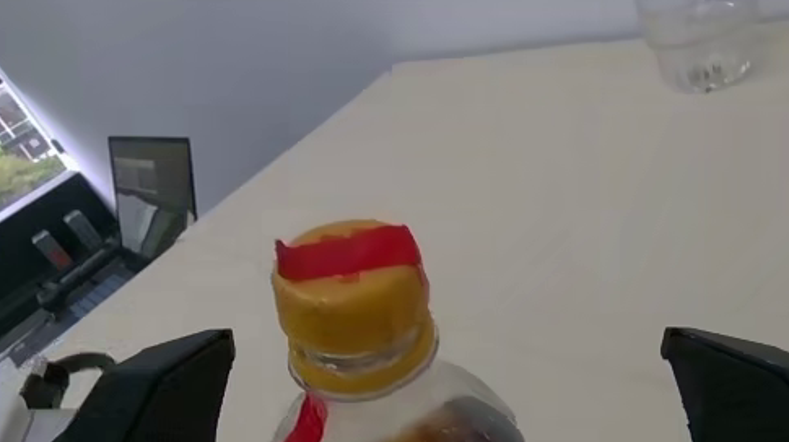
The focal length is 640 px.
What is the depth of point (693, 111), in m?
0.451
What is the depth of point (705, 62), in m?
0.450
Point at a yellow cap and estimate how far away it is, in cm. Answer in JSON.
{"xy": [368, 312], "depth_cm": 10.0}
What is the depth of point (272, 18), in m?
0.913
